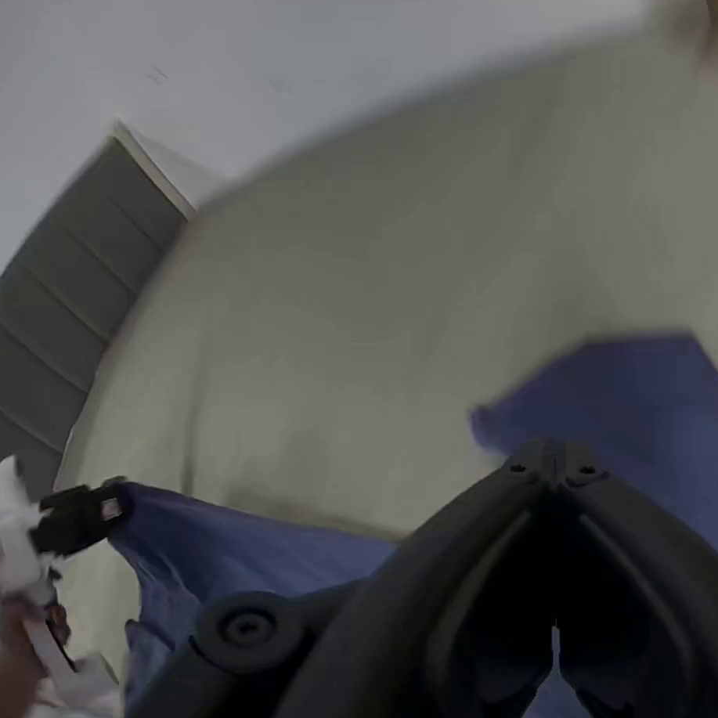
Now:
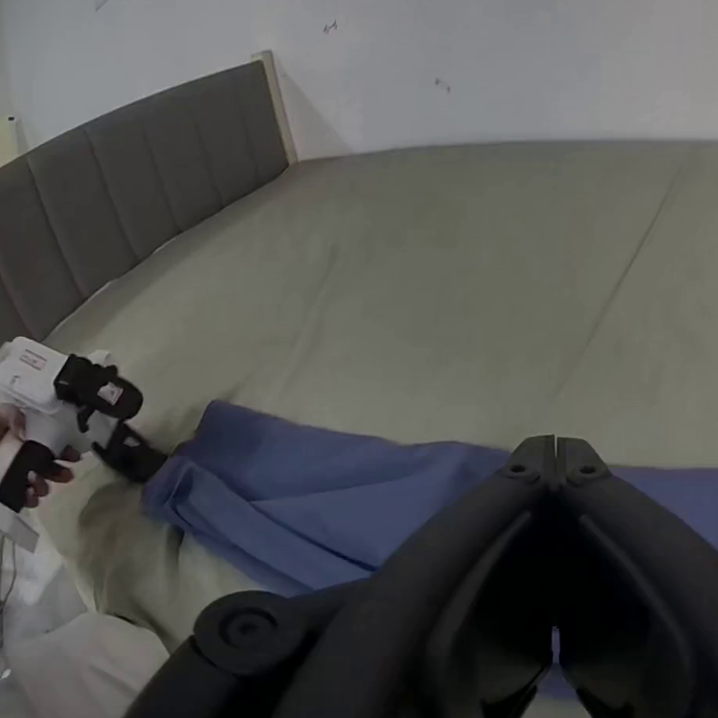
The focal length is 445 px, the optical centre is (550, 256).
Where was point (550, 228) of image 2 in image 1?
[378, 254]
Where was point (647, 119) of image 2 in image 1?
[508, 34]
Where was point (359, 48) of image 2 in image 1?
[190, 82]
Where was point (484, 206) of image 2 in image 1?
[323, 234]
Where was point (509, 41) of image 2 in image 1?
[322, 9]
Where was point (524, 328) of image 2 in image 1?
[337, 437]
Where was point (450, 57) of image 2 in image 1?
[274, 52]
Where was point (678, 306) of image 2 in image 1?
[504, 367]
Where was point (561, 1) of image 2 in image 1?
out of view
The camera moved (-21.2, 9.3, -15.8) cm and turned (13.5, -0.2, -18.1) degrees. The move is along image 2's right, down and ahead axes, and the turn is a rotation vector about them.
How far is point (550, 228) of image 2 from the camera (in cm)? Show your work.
In image 1: (378, 254)
Lens distortion: too large to triangulate
Depth: about 66.3 cm
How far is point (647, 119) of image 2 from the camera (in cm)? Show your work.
In image 1: (508, 34)
Lens distortion: too large to triangulate
Depth: about 105.6 cm
